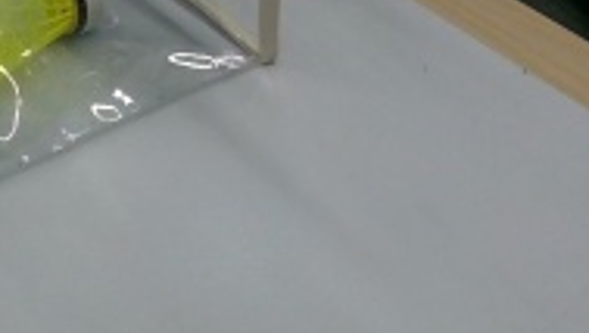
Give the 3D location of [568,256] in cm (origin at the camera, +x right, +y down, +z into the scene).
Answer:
(12.1, 4.1, 31.0)

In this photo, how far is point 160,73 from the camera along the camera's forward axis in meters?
0.356

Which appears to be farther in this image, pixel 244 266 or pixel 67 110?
pixel 67 110

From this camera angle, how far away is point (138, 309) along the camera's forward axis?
0.255 metres

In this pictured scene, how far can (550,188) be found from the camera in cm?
33.9

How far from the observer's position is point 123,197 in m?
0.293

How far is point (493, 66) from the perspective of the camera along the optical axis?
1.326 feet

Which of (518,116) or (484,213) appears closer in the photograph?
(484,213)

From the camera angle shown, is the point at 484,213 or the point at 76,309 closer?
the point at 76,309

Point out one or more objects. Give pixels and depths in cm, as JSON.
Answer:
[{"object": "shuttlecock", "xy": [7, 14], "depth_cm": 32.0}]

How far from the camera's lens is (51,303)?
251 mm

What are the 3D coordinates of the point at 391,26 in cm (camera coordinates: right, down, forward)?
(5.6, -8.2, 41.8)

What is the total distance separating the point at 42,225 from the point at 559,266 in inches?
8.84

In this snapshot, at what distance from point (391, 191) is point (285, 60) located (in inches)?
4.06

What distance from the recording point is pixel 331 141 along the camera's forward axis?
0.339 meters

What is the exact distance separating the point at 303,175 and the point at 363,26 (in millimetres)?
132

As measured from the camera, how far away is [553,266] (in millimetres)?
305

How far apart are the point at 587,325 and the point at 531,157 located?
0.320 ft
